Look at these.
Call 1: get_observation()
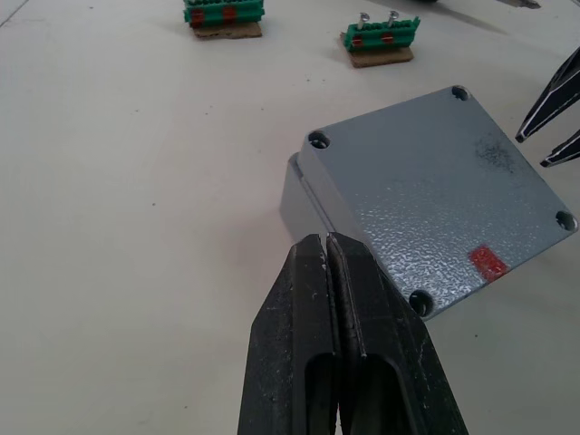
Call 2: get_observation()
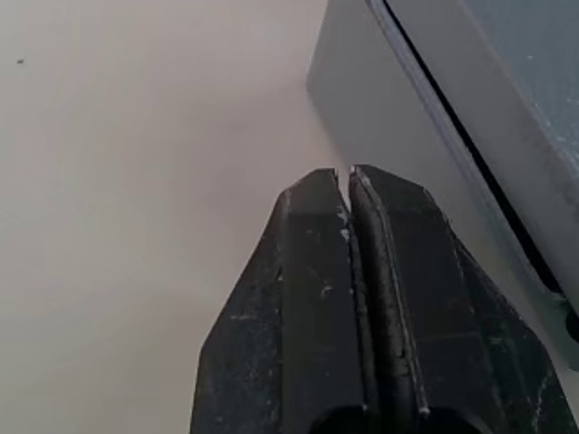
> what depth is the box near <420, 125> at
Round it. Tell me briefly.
11 cm or so.
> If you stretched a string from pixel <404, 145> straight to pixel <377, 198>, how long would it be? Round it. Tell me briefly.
Straight line: 3 cm.
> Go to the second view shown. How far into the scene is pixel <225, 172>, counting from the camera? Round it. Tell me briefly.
Depth: 13 cm.
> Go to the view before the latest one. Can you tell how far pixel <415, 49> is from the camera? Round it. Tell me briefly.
Close to 23 cm.
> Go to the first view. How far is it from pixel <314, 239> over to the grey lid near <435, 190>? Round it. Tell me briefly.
Around 5 cm, point to point.
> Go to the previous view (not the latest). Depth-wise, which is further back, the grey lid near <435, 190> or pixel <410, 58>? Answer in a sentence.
Pixel <410, 58> is farther.
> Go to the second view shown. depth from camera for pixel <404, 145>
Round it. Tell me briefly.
Approximately 12 cm.
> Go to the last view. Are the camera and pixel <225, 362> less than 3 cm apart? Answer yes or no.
No.
